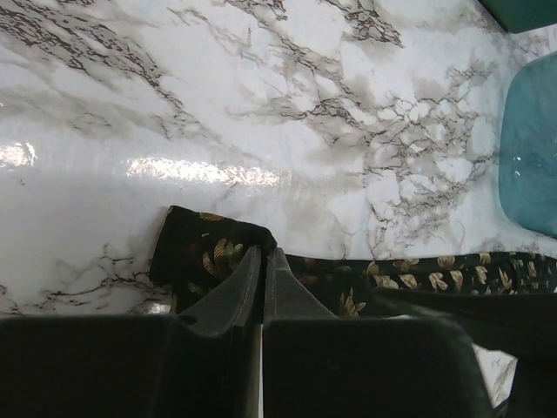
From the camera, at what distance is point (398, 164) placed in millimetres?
277

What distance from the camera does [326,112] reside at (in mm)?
223

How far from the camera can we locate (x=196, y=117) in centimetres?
16.8

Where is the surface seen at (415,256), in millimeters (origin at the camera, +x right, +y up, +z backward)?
(119, -38, -300)

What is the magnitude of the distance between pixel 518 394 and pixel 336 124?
178 millimetres

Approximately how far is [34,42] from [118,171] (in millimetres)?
55

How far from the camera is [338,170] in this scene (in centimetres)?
23.3

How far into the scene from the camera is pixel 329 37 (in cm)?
22.2

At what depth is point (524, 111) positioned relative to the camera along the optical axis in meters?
0.424

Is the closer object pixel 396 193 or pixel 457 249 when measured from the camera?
pixel 396 193

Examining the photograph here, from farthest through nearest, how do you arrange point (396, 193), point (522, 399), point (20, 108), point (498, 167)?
point (498, 167) > point (396, 193) > point (522, 399) > point (20, 108)

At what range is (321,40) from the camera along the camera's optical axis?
0.218 m

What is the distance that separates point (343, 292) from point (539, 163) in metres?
0.413

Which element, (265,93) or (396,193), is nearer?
(265,93)

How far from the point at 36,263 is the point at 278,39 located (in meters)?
0.165

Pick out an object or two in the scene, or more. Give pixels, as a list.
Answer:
- dark tie [435, 272]

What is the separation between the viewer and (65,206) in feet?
0.443

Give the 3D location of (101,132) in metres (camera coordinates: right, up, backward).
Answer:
(-0.075, 0.034, -0.142)
